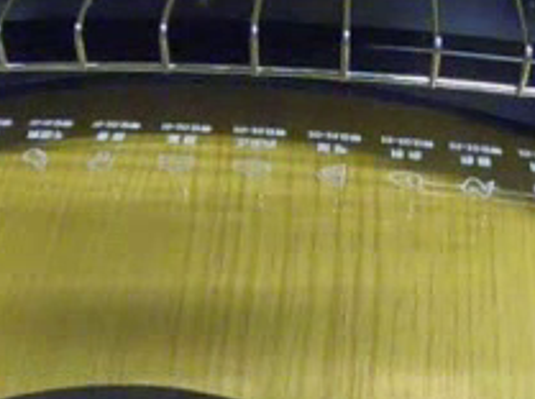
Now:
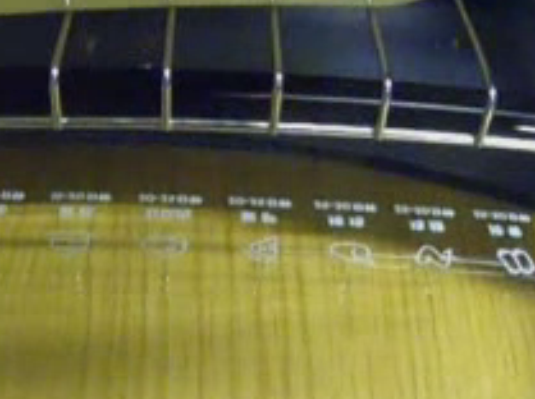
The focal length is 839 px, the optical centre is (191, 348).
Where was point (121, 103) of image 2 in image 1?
[219, 52]
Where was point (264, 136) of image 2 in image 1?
[338, 82]
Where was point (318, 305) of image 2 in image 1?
[390, 227]
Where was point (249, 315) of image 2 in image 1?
[329, 233]
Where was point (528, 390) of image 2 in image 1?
out of view
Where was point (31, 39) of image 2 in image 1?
out of view
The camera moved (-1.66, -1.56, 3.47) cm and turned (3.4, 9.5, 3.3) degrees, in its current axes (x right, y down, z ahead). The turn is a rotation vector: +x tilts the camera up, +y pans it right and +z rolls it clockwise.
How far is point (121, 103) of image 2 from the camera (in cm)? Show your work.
In image 1: (219, 52)
Lens distortion: too large to triangulate
Depth ~ 17.6 cm
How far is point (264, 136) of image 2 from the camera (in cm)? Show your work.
In image 1: (338, 82)
Lens distortion: too large to triangulate
Depth ~ 18.2 cm
